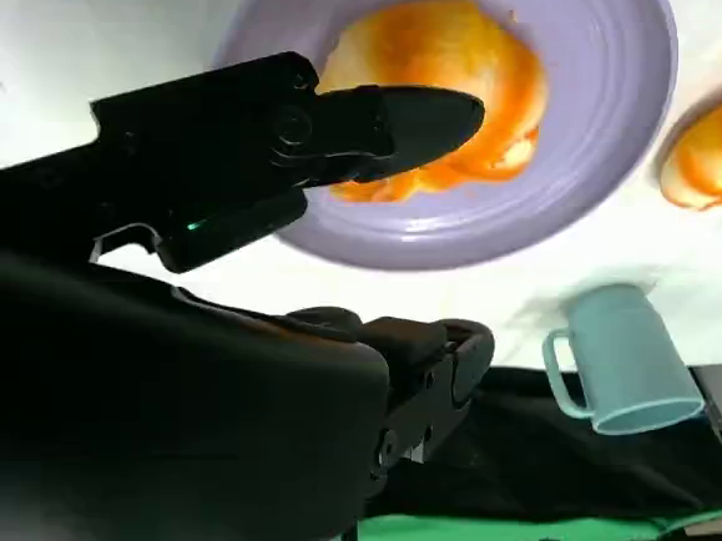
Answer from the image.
Hey, how wide's the teal mug in mm? No need to be exact. approximately 97 millimeters
For this image, determine the depth of the teal mug. Give it in mm. No need to be exact. approximately 340 millimeters
How far is the purple plate at column 589, row 4 to the teal mug at column 639, row 385 in mm? No need to be exact. approximately 264 millimeters
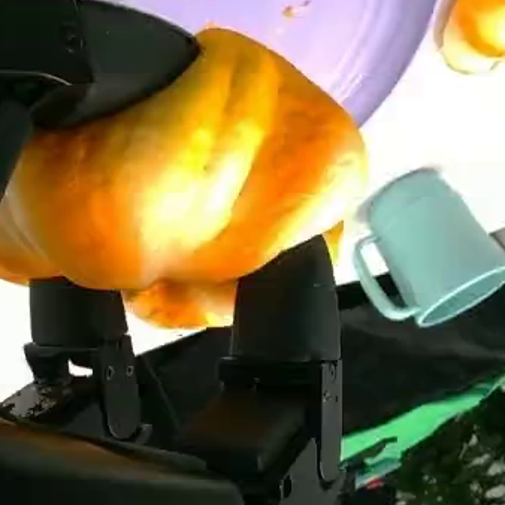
For this image, determine the depth of the teal mug. Give it in mm. No need to be exact. approximately 402 millimeters
How far is the purple plate at column 351, row 33 to the teal mug at column 448, row 265 in mm? No need to be exact. approximately 194 millimeters
